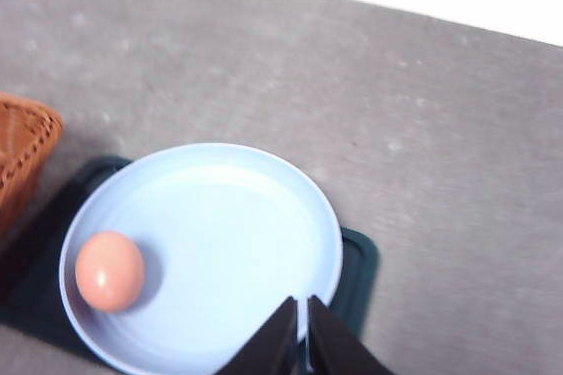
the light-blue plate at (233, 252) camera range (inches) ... 14.0
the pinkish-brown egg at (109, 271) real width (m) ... 0.044
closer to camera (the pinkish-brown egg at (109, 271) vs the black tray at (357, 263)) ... pinkish-brown egg
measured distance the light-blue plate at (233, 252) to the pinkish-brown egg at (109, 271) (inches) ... 3.7
